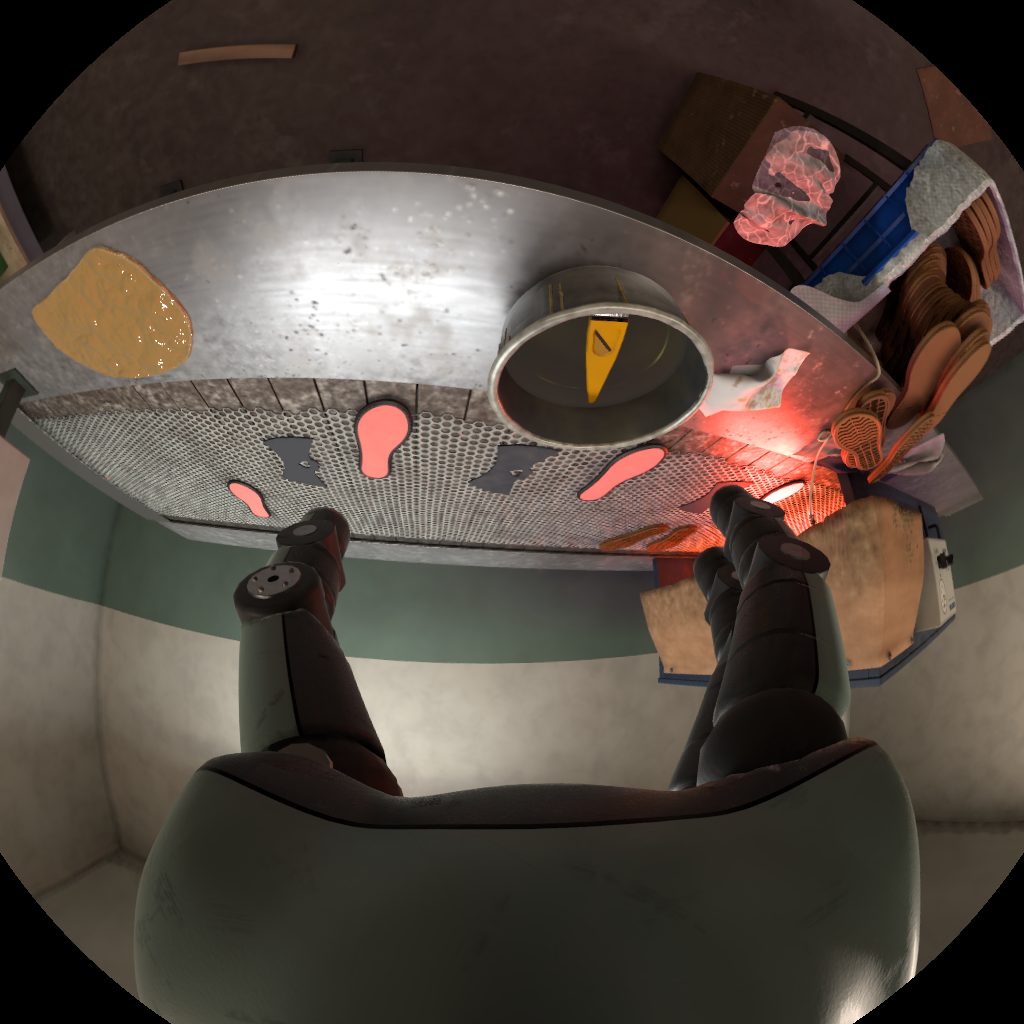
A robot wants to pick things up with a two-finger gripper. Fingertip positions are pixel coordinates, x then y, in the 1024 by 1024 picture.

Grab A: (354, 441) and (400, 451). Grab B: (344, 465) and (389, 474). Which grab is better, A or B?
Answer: A

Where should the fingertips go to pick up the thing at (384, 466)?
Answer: [[350, 436], [403, 447]]

